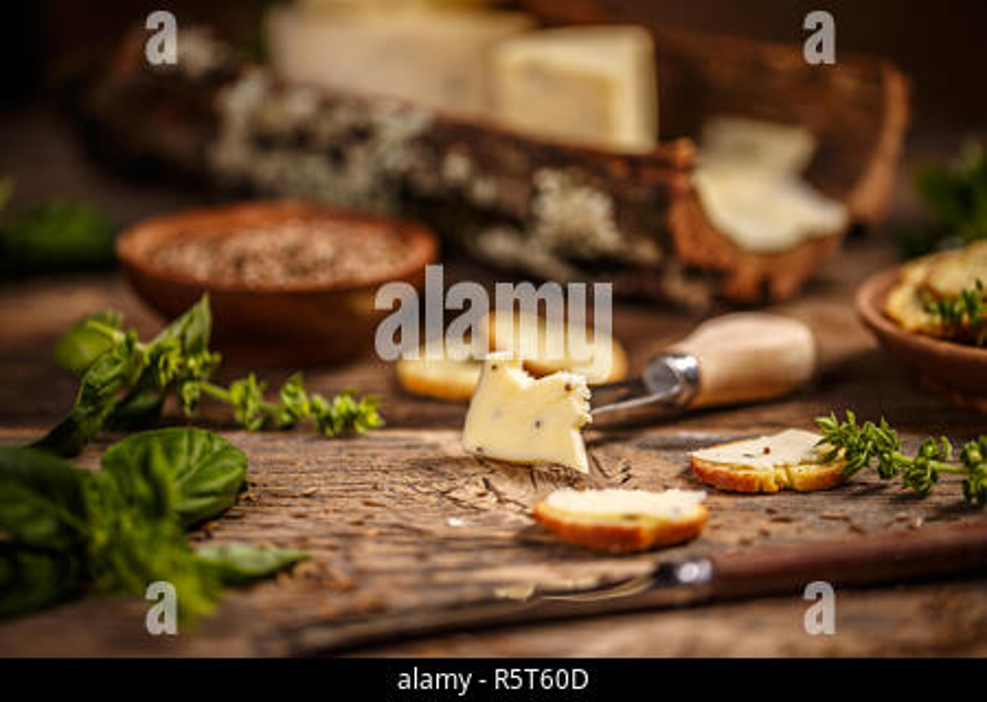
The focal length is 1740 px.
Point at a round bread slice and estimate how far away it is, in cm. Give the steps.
Pixel: (624, 518)
Endpoints: (534, 514), (707, 516)
Size in the image = √((707 − 534)² + (516 − 514)²) = 173 px
Physical size ≈ 4.8 cm
Depth = focal length × physical size / size in the image = 1740 × 4.8 / 173 = 48.3 cm
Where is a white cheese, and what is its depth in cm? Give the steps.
Pixel: (628, 503)
Endpoints: (547, 503), (700, 503)
Size in the image = 700 − 547 = 153 px
Physical size ≈ 4.3 cm
Depth = focal length × physical size / size in the image = 1740 × 4.3 / 153 = 48.9 cm
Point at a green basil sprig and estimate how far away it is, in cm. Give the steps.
Pixel: (185, 380)
Endpoints: (66, 363), (378, 411)
Size in the image = √((378 − 66)² + (411 − 363)²) = 316 px
Physical size ≈ 10.0 cm
Depth = focal length × physical size / size in the image = 1740 × 10.0 / 316 = 55.1 cm
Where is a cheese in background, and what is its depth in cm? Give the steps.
Pixel: (580, 86)
Endpoints: (494, 73), (656, 97)
Size in the image = √((656 − 494)² + (97 − 73)²) = 164 px
Physical size ≈ 6.9 cm
Depth = focal length × physical size / size in the image = 1740 × 6.9 / 164 = 73.2 cm
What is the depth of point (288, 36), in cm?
81.5
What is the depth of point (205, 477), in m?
0.491
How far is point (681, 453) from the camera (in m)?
0.547
